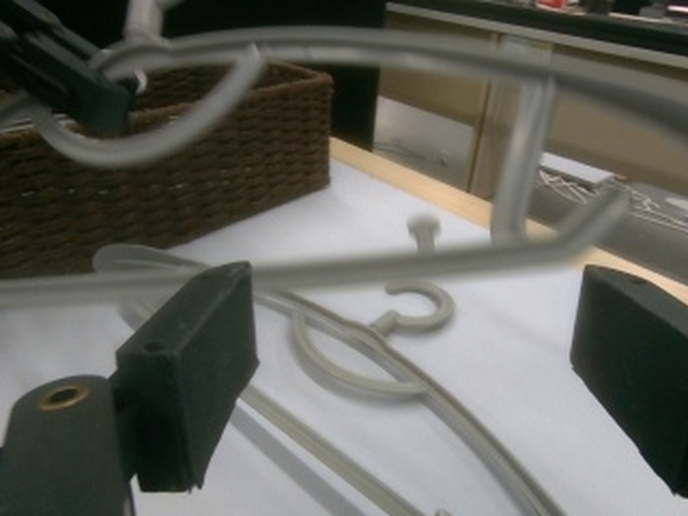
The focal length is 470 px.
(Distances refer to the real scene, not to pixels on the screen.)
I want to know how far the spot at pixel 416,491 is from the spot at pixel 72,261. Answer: 31.1cm
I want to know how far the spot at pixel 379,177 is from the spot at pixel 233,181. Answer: 21.8cm
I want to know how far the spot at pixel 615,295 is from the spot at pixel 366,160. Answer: 58.3cm
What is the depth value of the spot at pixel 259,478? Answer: 25.1cm
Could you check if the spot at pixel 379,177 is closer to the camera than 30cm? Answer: no
